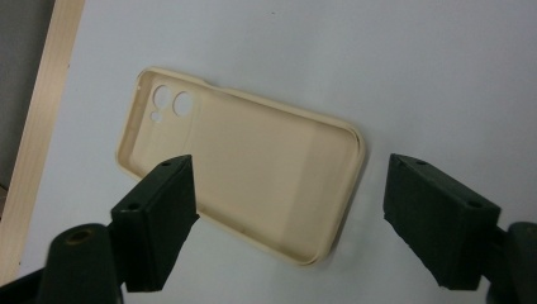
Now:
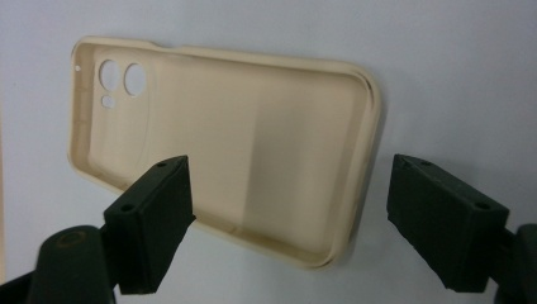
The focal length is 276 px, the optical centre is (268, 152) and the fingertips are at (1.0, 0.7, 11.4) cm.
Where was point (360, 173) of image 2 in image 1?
[345, 197]
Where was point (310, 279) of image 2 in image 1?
[297, 276]
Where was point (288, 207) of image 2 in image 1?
[287, 215]
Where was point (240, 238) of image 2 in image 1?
[247, 237]
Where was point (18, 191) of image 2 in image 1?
[57, 178]
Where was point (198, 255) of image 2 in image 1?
[210, 249]
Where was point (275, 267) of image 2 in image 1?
[271, 264]
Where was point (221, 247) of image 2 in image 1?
[230, 243]
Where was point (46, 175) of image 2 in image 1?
[87, 167]
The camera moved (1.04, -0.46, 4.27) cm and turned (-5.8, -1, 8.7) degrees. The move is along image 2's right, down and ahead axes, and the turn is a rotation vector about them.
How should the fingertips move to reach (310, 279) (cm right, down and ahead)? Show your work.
In image 1: (297, 276)
Lens distortion: small
With the camera's turn undone = (297, 276) rotated by (5.8, 1, -8.7) degrees = (316, 238)
Disparity in y = 238 - 279 = -41 px
Pixels from centre = 238 - 152 = 86 px
Depth = (focal length * move down - pixels from centre * move ahead) / disparity = (276 * (-0.46) - 86 * 4.27) / (-41) = (-126.96 - 367.22) / (-41) = -494.18 / (-41) = 12.1 cm
Right of the camera = (x - centre x) * depth / focal length = (310 - 268) * 12.1 / 276 = 1.8 cm
Down from the camera = (y - centre y) * depth / focal length = (279 - 152) * 12.1 / 276 = 5.6 cm
Offset = (right, down, depth) - fingertips = (1.8, 5.6, 12.1) - (1.0, 0.7, 11.4) = (0.8, 4.9, 0.7) cm
Between the fingers? no
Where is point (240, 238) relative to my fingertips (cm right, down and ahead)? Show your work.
In image 1: (247, 237)
Lens distortion: small
With the camera's turn undone = (247, 237) rotated by (5.8, 1, -8.7) degrees = (263, 209)
Disparity in y = 209 - 238 = -29 px
Pixels from centre = 209 - 152 = 57 px
Depth = (focal length * move down - pixels from centre * move ahead) / disparity = (276 * (-0.46) - 57 * 4.27) / (-29) = (-126.96 - 243.39) / (-29) = -370.35 / (-29) = 12.8 cm
Right of the camera = (x - centre x) * depth / focal length = (240 - 268) * 12.8 / 276 = -1.3 cm
Down from the camera = (y - centre y) * depth / focal length = (238 - 152) * 12.8 / 276 = 4.0 cm
Offset = (right, down, depth) - fingertips = (-1.3, 4.0, 12.8) - (1.0, 0.7, 11.4) = (-2.3, 3.3, 1.4) cm
Between the fingers? no
